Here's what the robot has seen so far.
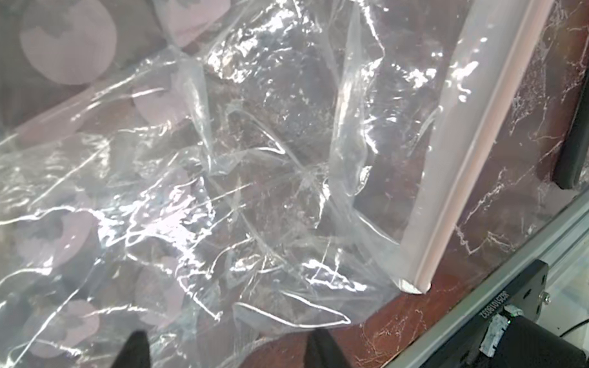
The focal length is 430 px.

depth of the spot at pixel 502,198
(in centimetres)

It's about 40.5 centimeters away.

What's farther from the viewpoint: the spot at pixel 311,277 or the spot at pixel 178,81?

Probably the spot at pixel 311,277.

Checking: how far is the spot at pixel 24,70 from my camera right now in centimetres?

The depth is 11.9 centimeters.

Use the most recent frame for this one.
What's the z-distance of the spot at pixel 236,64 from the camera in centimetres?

I'd estimate 17.2 centimeters.

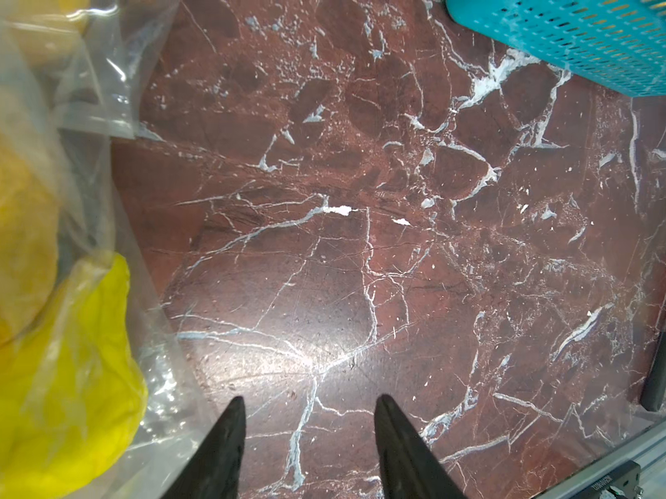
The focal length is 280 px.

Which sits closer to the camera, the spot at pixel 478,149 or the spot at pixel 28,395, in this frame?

The spot at pixel 28,395 is closest.

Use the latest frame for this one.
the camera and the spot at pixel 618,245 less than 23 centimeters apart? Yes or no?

No

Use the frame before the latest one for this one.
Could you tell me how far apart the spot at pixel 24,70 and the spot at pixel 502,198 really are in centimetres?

Estimated: 38.5 centimeters.

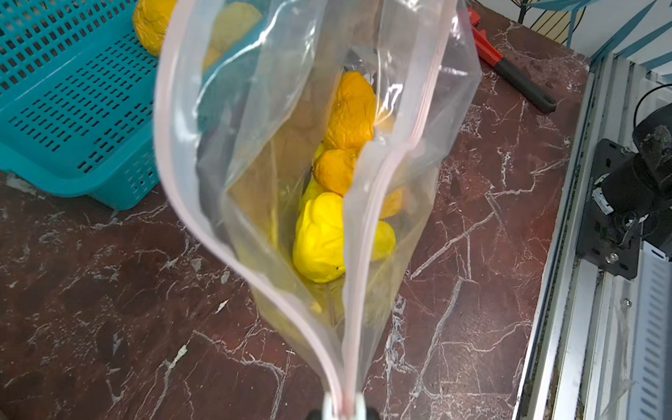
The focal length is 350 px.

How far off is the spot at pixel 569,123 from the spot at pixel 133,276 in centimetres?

Best guess: 61.2 centimeters.

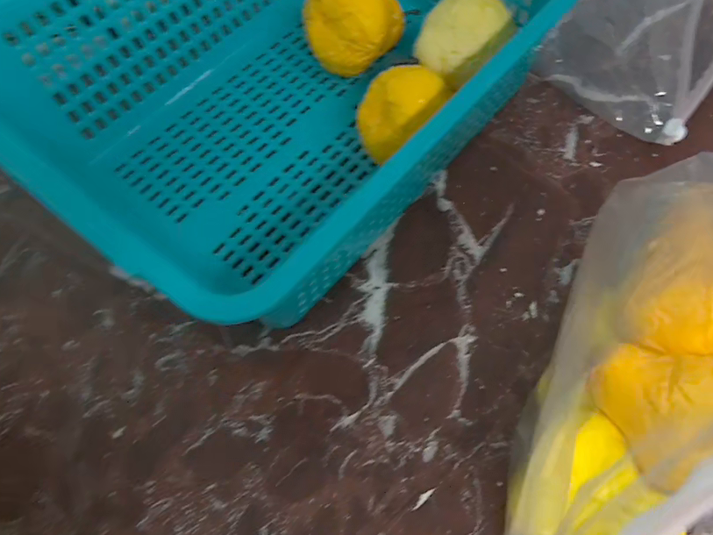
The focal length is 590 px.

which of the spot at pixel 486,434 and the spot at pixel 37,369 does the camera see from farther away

Farther: the spot at pixel 37,369

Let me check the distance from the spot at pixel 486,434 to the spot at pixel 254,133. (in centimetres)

Just about 28.0 centimeters.

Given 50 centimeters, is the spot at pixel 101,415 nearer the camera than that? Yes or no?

Yes

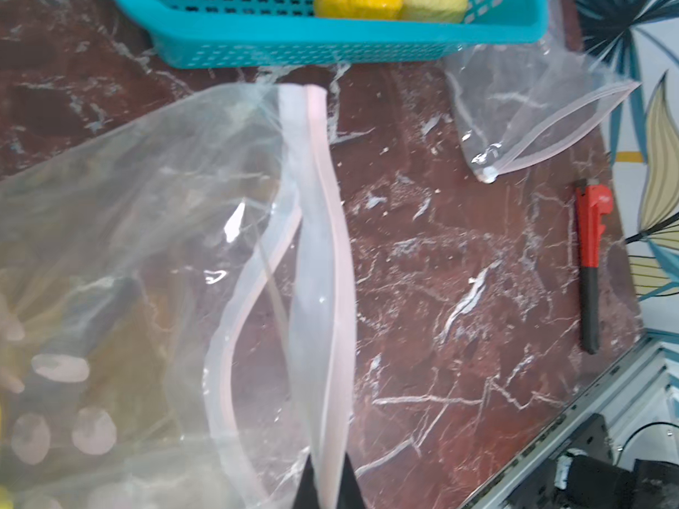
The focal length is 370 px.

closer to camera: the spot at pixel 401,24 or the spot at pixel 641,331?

The nearer one is the spot at pixel 401,24.

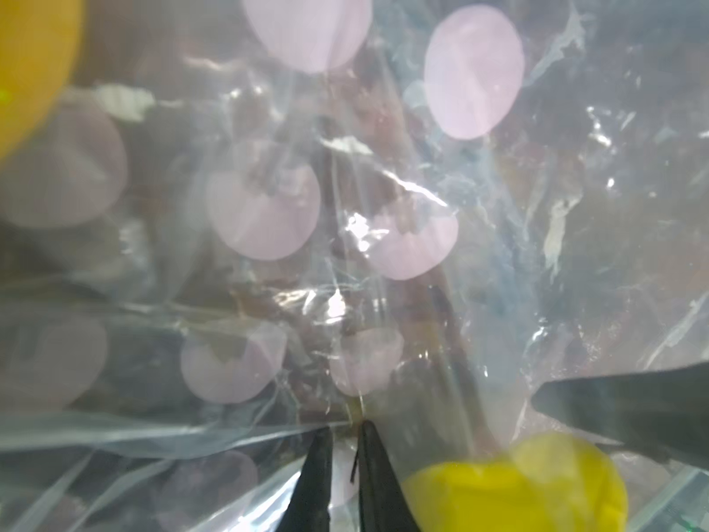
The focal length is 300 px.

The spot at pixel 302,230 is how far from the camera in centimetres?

I'd say 8.0 centimeters.

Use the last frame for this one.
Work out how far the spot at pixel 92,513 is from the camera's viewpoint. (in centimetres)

The spot at pixel 92,513 sits about 7.0 centimeters away.

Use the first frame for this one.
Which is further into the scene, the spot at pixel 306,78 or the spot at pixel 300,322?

The spot at pixel 300,322 is the more distant one.

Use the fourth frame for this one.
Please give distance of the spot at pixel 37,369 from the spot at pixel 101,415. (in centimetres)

Best guess: 5.2 centimeters.

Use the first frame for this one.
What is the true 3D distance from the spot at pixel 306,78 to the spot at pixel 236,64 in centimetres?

Roughly 4.2 centimeters.

